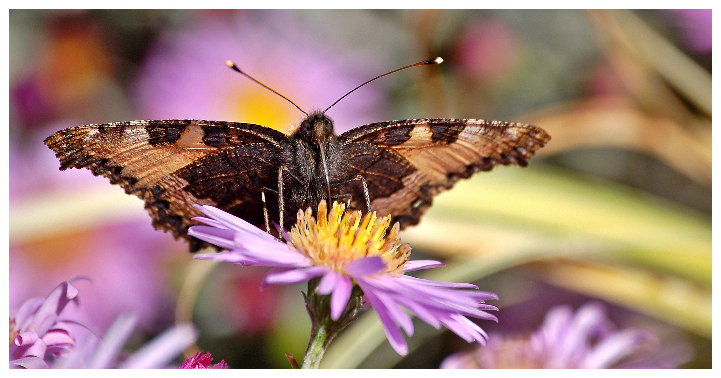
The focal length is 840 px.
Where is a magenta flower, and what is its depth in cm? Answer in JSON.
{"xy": [348, 268], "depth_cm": 7.1}
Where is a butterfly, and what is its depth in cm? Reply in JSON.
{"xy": [290, 162], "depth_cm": 8.5}
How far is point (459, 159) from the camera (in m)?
0.089
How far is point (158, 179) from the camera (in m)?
0.083
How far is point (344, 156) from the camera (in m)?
0.086
